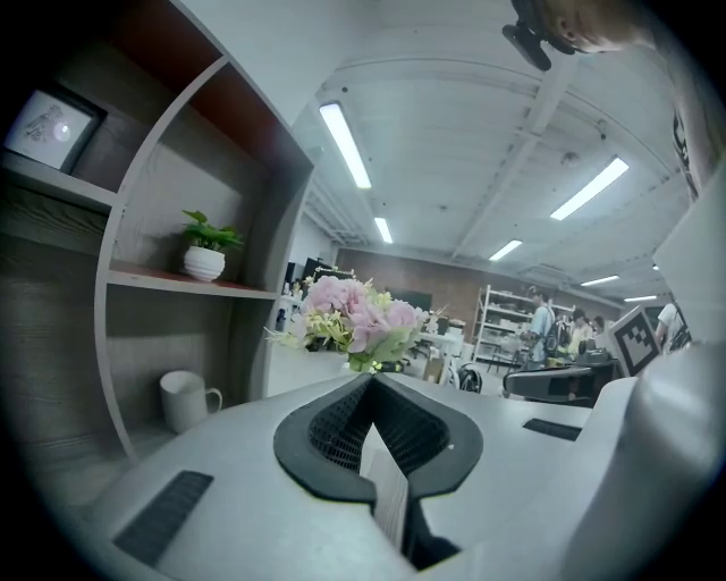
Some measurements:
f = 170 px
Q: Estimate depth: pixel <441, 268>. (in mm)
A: 4462 mm
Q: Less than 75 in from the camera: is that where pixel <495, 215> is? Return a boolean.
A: False
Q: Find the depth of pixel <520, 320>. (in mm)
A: 3524 mm
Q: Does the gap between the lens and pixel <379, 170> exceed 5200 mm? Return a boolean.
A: False
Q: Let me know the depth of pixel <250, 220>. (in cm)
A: 31.6 cm
